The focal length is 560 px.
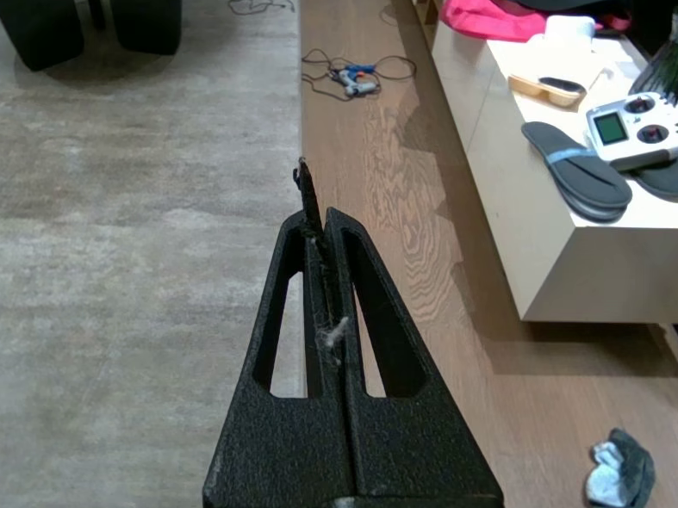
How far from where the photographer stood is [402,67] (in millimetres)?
2175

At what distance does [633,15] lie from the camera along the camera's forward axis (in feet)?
5.009

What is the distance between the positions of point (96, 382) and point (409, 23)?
195.5 cm

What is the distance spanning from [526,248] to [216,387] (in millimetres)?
732

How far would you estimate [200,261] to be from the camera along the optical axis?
4.672ft

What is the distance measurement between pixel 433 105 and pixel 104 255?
1.242 m

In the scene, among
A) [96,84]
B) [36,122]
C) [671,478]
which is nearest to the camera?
[671,478]

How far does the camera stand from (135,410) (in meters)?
1.135

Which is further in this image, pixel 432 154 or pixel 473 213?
pixel 432 154

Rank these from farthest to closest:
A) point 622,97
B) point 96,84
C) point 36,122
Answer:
1. point 96,84
2. point 36,122
3. point 622,97

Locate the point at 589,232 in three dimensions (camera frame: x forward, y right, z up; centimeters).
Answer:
(107.0, 44.9, 3.8)

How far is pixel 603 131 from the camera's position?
46.37 inches

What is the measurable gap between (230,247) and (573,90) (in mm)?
885

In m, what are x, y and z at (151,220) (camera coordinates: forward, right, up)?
(1.499, -0.522, 0.091)

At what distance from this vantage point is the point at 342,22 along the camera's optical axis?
2.387 metres

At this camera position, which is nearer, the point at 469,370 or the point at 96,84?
the point at 469,370

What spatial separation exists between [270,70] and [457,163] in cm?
78.6

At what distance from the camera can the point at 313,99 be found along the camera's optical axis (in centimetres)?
197.3

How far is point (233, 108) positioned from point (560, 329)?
1.220 m

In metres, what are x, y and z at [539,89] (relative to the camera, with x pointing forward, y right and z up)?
(1.295, 0.438, 0.365)

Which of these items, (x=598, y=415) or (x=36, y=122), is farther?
(x=36, y=122)

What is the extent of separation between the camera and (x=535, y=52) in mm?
1367

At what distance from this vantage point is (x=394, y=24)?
94.80 inches
